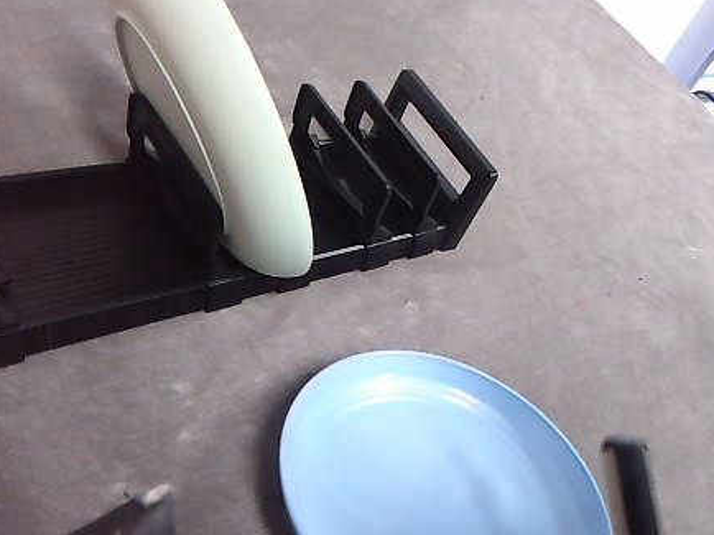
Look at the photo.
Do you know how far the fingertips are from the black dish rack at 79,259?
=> 388 millimetres.
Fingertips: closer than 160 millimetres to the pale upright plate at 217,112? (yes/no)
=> No.
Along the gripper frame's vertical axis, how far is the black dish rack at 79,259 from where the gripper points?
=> 46 millimetres down.
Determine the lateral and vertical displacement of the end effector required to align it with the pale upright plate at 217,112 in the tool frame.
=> 105 millimetres to the left, then 43 millimetres up.
